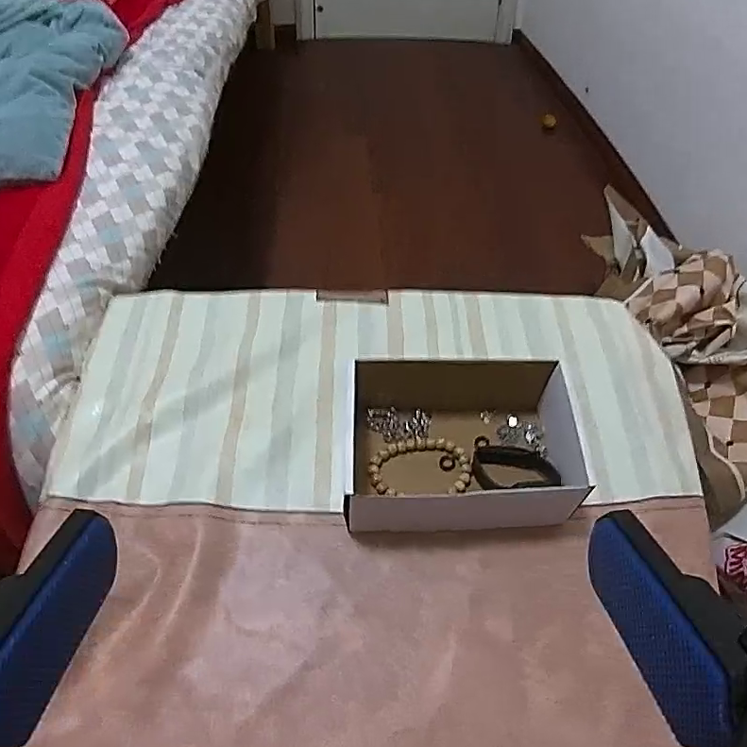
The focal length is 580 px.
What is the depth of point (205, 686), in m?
0.343
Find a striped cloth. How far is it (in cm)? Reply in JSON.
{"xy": [215, 400], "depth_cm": 49.8}
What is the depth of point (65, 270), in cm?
57.0
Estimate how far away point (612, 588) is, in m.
0.098
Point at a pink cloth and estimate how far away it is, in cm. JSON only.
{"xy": [383, 724], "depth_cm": 33.0}
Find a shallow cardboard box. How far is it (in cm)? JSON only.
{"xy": [451, 391], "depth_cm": 47.7}
